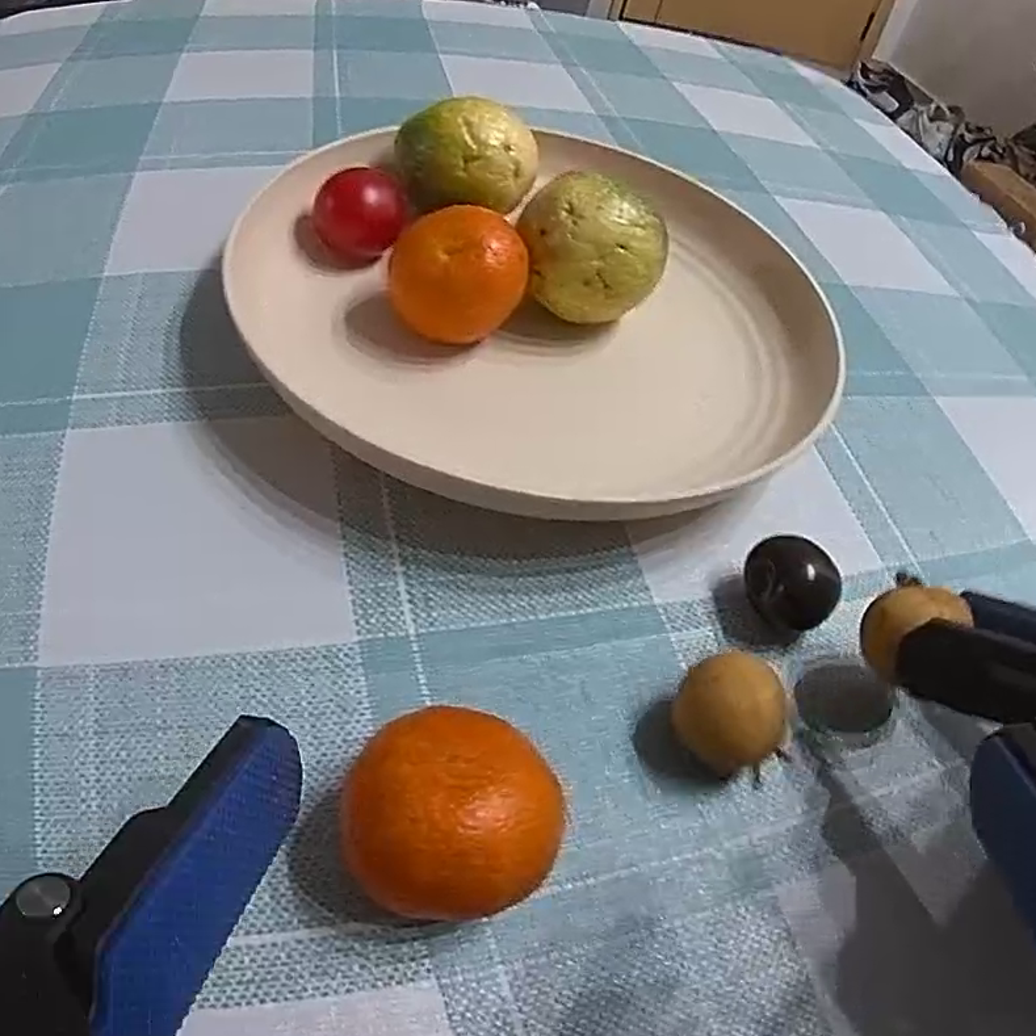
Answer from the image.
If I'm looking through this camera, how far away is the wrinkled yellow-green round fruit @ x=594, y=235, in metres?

About 0.253 metres from the camera.

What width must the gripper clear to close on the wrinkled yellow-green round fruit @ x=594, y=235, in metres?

Probably around 0.051 metres.

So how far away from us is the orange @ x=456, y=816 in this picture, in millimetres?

Roughly 133 millimetres from the viewpoint.

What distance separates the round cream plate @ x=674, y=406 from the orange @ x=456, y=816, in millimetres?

It comes to 173 millimetres.

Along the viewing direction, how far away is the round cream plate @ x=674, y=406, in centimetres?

The camera is 27.5 centimetres from the round cream plate @ x=674, y=406.

